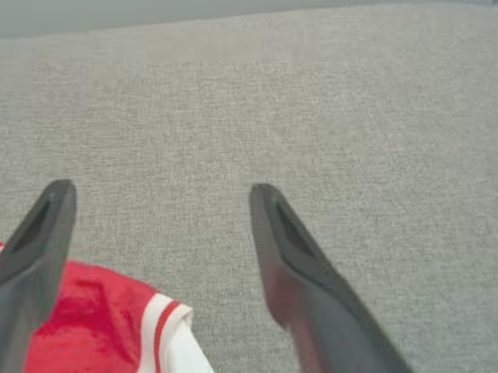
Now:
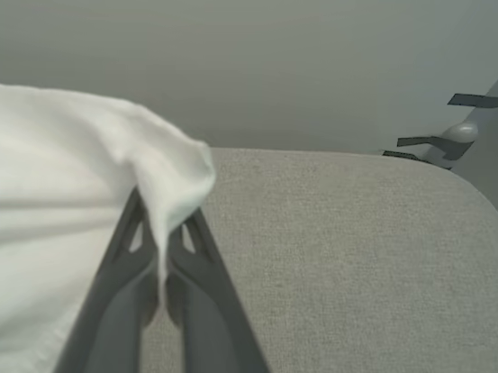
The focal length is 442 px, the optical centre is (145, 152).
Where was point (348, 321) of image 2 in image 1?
[451, 98]
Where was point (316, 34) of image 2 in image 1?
out of view
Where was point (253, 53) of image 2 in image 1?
out of view
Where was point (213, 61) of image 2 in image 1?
out of view
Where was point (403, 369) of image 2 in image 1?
out of view
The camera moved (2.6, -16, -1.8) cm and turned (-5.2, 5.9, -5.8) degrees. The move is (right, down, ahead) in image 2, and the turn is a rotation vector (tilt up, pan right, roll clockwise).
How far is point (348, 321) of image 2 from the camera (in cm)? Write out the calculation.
Same point in image 1: (451, 98)
Lens distortion: small
Corrected for the turn = (451, 98) rotated by (5.2, -5.9, 5.8) degrees = (397, 89)
Shift in y = 89 - 321 = -232 px
Pixels from centre = 89 - 152 = -63 px
Depth = (focal length * move down - pixels from centre * move ahead) / shift = (442 * (-16) - (-63) * (-1.8)) / (-232) = (-7072 - 113.4) / (-232) = -7185.4 / (-232) = 31.0 cm
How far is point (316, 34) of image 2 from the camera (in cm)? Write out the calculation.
Same point in image 1: out of view, so can't triangulate
Estimated depth: about 49.9 cm
